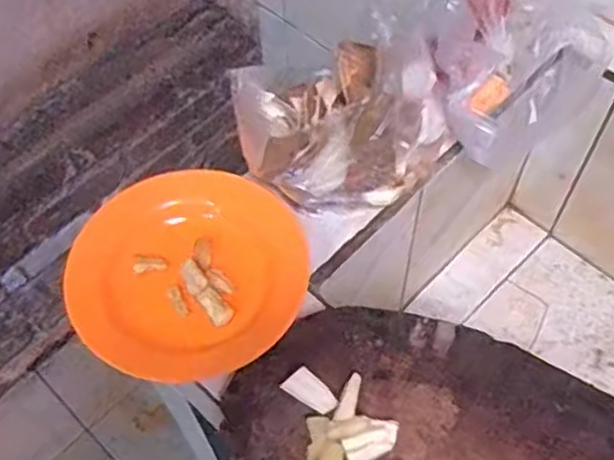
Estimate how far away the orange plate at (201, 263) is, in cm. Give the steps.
Endpoints: (63, 272), (311, 272)
Actual span ~ 22.4 cm
Span in the image = 311 - 63 = 248 px
Focal length ~ 700 px
Depth = focal length * actual span / span in the image = 700 * 22.4 / 248 = 63.2 cm
